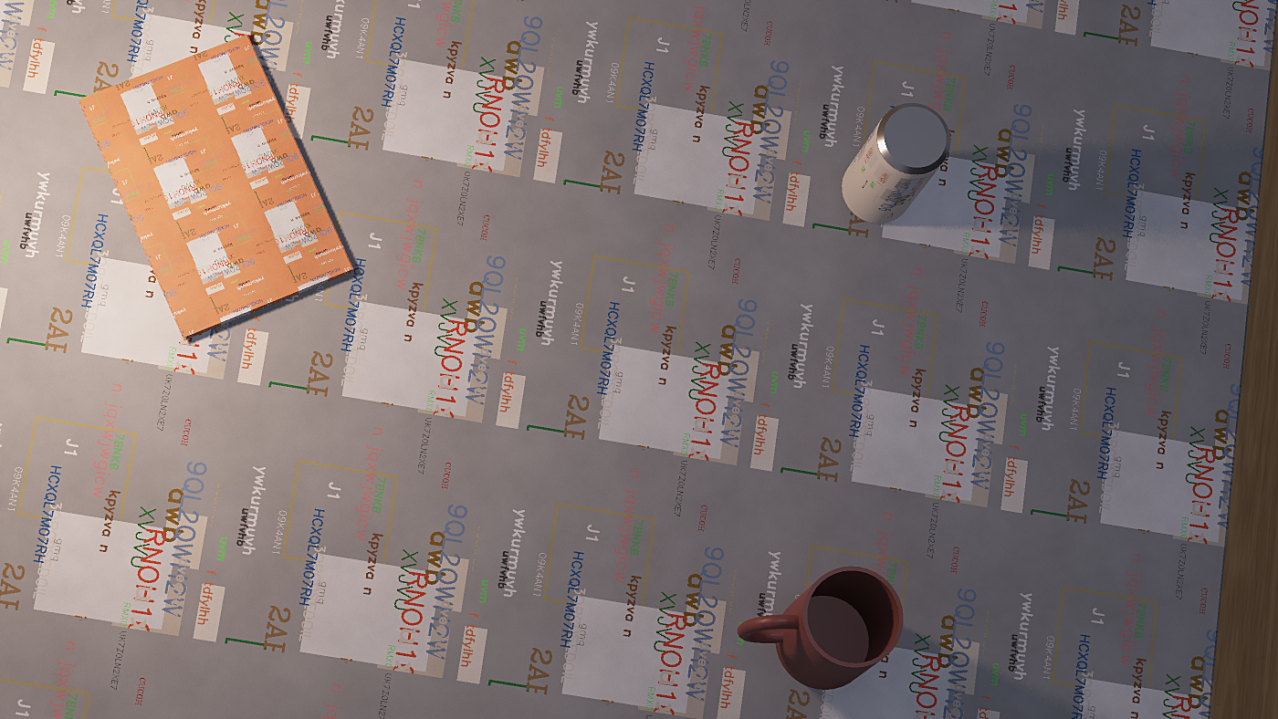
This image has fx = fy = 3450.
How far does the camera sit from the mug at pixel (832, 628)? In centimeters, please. 247
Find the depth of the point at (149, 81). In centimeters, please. 249
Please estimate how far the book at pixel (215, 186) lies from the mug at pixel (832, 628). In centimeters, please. 54
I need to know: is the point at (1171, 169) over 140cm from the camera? yes
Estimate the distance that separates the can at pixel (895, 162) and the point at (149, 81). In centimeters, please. 54
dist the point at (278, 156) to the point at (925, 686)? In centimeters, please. 60
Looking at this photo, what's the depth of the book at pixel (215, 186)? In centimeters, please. 247
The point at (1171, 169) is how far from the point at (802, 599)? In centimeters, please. 47
